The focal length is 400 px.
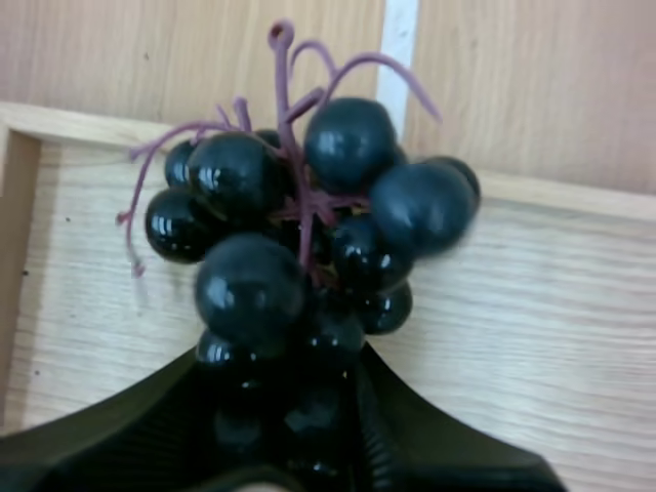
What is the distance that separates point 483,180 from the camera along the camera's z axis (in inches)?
4.95

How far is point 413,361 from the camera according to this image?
14.1 centimetres

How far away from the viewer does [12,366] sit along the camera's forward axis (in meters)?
0.140

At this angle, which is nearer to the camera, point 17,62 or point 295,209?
point 295,209

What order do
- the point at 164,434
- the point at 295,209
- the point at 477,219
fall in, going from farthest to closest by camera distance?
1. the point at 477,219
2. the point at 295,209
3. the point at 164,434

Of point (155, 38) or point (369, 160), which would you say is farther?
point (155, 38)

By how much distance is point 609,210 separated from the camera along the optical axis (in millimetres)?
125

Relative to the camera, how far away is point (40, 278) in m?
0.140

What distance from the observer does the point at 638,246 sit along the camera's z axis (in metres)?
0.140

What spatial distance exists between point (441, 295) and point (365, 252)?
57 millimetres

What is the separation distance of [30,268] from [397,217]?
5.23 inches

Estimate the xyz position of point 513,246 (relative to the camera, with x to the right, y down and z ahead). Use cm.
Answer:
(6.4, -0.1, 14.0)

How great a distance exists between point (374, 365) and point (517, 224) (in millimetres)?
76

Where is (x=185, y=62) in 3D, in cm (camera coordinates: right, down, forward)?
(-5.5, -7.0, 14.9)

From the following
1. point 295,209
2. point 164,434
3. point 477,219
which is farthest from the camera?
point 477,219

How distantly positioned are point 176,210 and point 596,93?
0.507ft

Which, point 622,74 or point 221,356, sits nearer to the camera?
point 221,356

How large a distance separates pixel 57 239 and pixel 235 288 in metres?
0.099

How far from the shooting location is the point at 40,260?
5.52 inches

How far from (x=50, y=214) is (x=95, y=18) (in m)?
0.076

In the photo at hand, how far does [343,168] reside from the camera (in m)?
0.096

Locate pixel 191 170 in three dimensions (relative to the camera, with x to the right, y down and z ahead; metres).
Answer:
(-0.034, -0.019, 0.097)

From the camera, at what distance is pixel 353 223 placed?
99 mm
